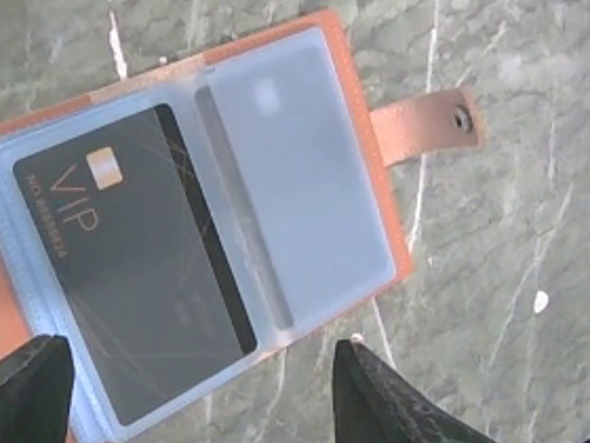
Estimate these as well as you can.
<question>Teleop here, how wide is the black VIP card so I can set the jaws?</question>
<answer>Approximately 5.2 centimeters</answer>
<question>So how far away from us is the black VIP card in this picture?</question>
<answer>Approximately 24.5 centimeters</answer>
